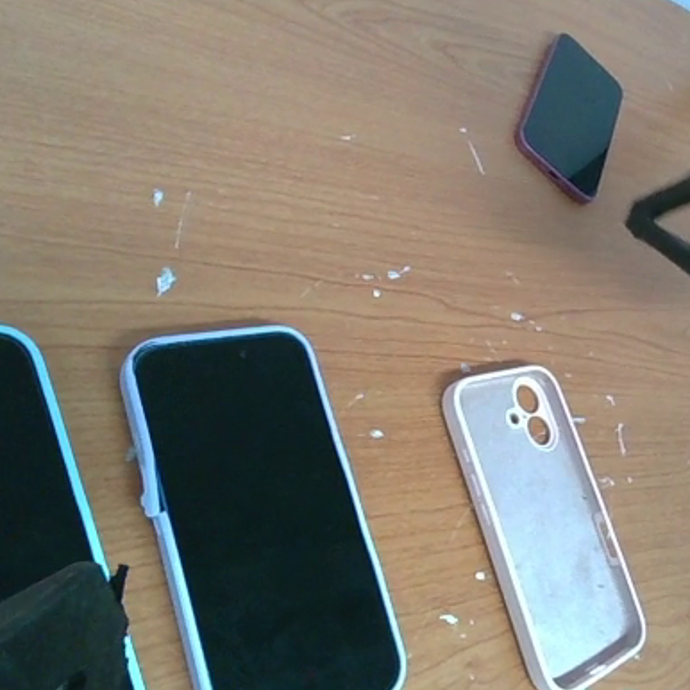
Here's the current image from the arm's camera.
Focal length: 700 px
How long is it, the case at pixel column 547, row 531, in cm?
close to 15.5 cm
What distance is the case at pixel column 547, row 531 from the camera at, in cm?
I'd say 34.7 cm.
